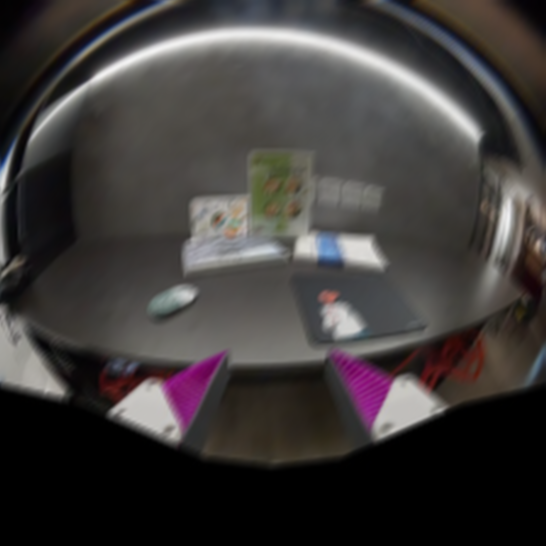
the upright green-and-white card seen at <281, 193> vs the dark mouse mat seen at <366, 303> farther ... The upright green-and-white card.
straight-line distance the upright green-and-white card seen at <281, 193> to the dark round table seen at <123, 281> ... 22 inches.
